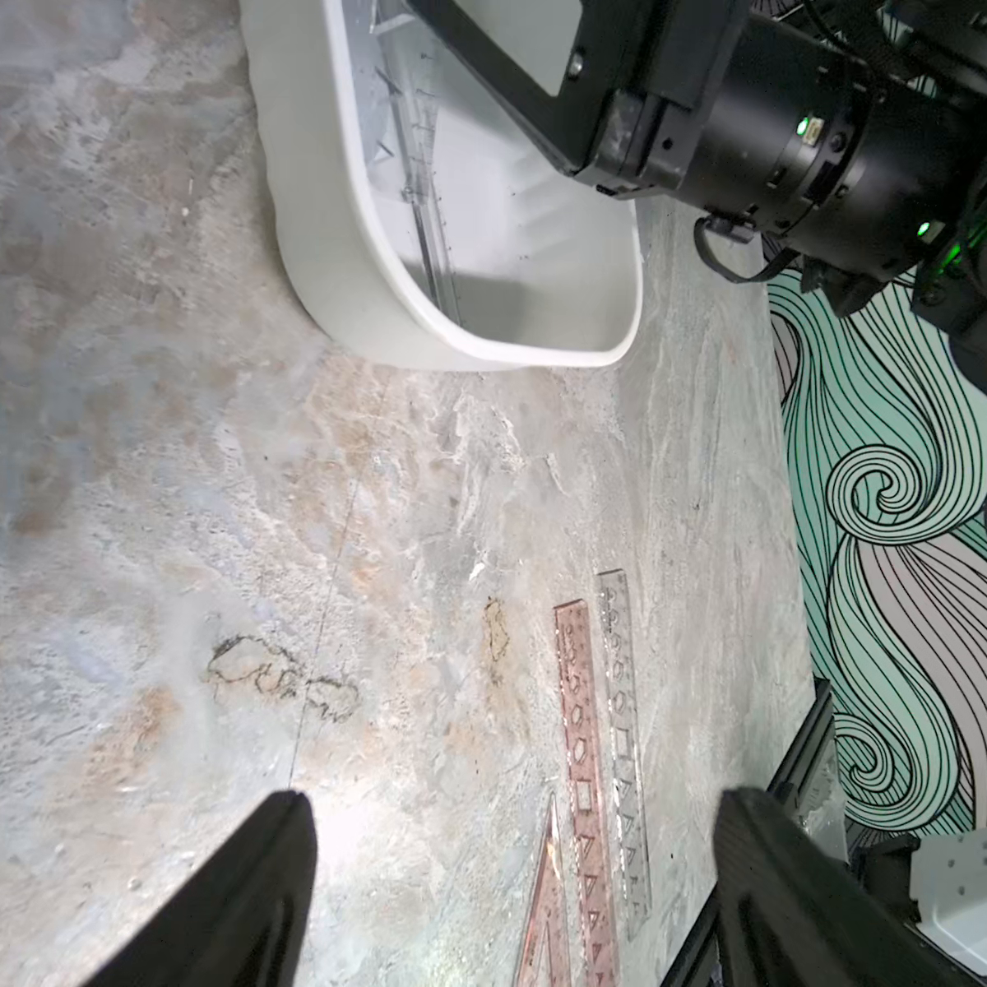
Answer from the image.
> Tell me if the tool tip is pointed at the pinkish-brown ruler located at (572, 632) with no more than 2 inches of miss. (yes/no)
no
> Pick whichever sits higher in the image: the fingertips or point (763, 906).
the fingertips
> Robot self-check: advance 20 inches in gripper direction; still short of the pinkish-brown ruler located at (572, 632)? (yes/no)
no
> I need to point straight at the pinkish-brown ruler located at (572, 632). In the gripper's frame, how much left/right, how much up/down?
right 1.3 inches, then down 4.6 inches
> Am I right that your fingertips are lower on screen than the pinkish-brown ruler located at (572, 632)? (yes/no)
yes
